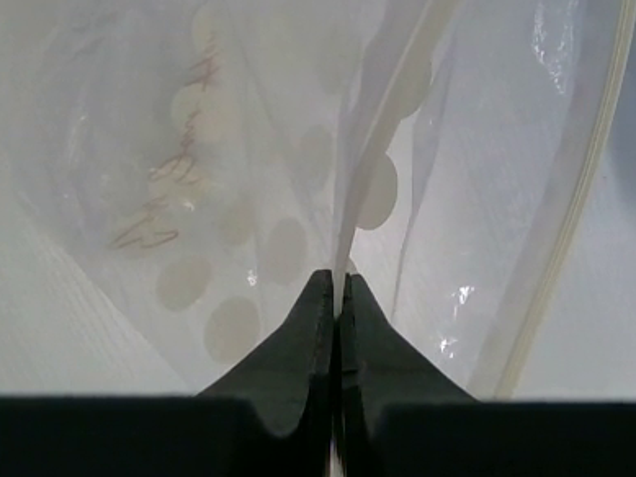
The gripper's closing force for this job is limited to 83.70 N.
Depth of the zipper strip at (429, 31) from the viewer? [centimetres] Number only.
Answer: 32
Quick check: how far is pixel (609, 324) from the bag at (218, 121)? [centimetres] Number only.
Answer: 26
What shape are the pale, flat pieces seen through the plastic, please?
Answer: They are round, like discs.
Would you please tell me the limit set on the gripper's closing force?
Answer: 83.70 N
Camera-to-bag at (218, 121) range? [centimetres] Number only.
Answer: 32
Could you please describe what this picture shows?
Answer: Two dark gripper fingers are pinching a translucent plastic zip bag that has reddish-brown handwriting on it and pale round discs showing through, against a whitish surface.
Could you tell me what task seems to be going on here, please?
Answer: Handling or opening a zip bag
